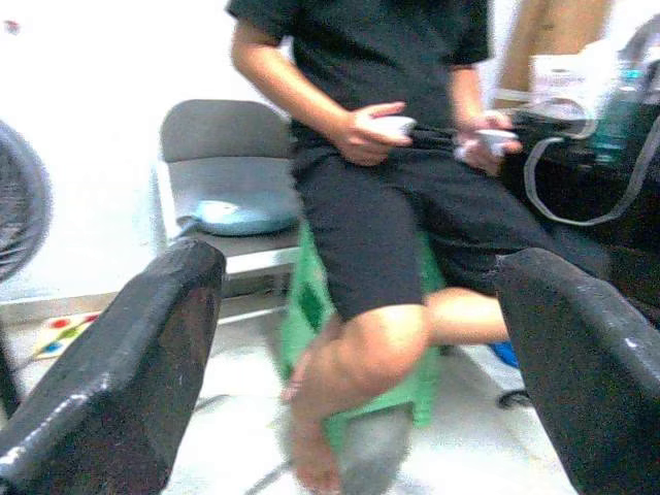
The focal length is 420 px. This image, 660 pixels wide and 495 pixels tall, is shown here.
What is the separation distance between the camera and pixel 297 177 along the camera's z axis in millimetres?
788

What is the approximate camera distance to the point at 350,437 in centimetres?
102.1

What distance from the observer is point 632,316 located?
6.7 cm

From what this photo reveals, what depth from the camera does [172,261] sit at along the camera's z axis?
79 mm

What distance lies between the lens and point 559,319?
7.6 cm

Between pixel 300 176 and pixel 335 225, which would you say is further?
pixel 300 176

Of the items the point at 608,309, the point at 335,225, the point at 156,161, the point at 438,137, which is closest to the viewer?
the point at 608,309

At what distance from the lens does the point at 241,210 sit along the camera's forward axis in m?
1.093

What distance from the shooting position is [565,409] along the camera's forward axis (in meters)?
0.076

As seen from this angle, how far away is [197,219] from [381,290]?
65.6 cm

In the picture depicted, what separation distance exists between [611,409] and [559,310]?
18 mm

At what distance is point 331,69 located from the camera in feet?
2.364

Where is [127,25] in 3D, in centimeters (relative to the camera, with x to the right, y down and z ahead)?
(-53.5, -58.3, 111.8)

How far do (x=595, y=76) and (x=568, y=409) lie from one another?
4.183 ft

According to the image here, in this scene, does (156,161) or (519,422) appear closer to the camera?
(519,422)

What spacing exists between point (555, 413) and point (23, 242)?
68.4 centimetres

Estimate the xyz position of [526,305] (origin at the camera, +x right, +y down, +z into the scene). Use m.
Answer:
(0.042, 0.013, 0.088)

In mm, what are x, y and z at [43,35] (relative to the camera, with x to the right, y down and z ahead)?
(-720, -529, 1068)

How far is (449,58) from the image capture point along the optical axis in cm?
79.0

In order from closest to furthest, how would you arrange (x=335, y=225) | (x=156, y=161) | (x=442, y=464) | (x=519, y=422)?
(x=335, y=225) < (x=442, y=464) < (x=519, y=422) < (x=156, y=161)

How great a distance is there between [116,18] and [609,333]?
4.414 ft

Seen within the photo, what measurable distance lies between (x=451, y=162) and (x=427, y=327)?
342 millimetres

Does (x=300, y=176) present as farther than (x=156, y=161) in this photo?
No
